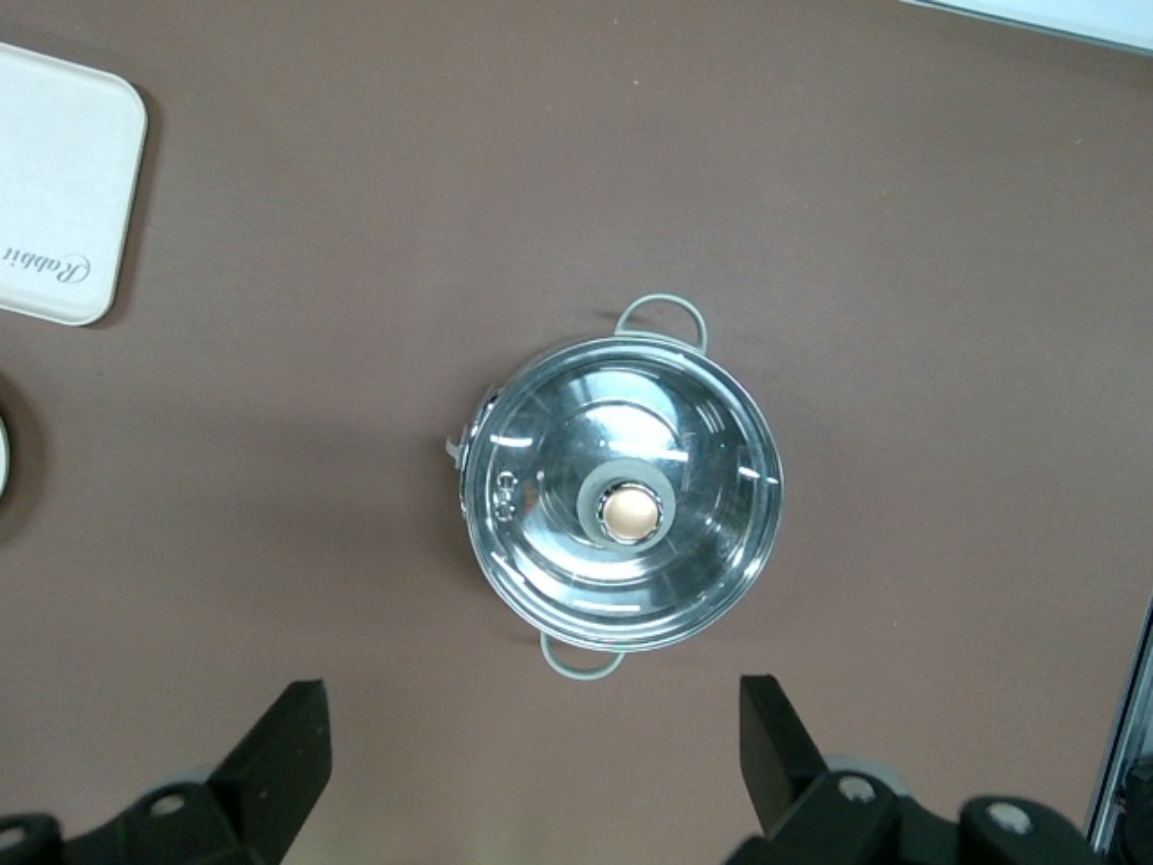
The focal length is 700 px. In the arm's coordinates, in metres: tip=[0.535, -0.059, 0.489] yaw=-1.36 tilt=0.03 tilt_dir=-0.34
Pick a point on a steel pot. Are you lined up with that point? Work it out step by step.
Steel pot: pixel (622, 478)
Spot straight below the gripper: (555, 461)
Offset right in the image ≈ 0.047 m
Offset up in the image ≈ 0.001 m
Image right, in the arm's axes = (cos(yaw), sin(yaw)) = (cos(-1.36), sin(-1.36)) = (0.209, -0.978)
Image up, in the arm's axes = (-sin(yaw), cos(yaw)) = (0.978, 0.209)
Move = offset right · image right + offset up · image up = 0.047 · (0.209, -0.978) + 0.001 · (0.978, 0.209) = (0.011, -0.046) m
Target = tip + move = (0.535, -0.059) + (0.011, -0.046) = (0.546, -0.105) m
Length of the move = √(0.011² + (-0.046)²) = 0.047 m
Lined up (within 0.02 m)? 0.047 ≥ 0.02, so no
